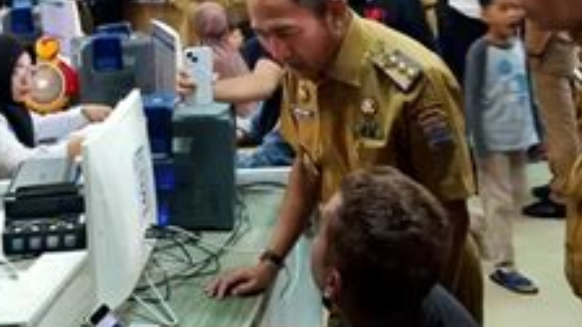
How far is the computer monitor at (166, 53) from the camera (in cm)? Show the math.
Edges: (161, 21), (167, 96)
Physical span: about 25.5 cm
Span in the image = sqrt((167 - 161)^2 + (96 - 21)^2) = 75 px
Focal length: about 910 px
Depth = focal length * physical span / span in the image = 910 * 25.5 / 75 = 309.4 cm
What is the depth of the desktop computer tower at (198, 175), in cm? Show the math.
Edges: (203, 105), (202, 231)
Physical span: about 33.6 cm
Span in the image = sqrt((203 - 202)^2 + (231 - 105)^2) = 126 px
Depth = focal length * physical span / span in the image = 910 * 33.6 / 126 = 242.7 cm
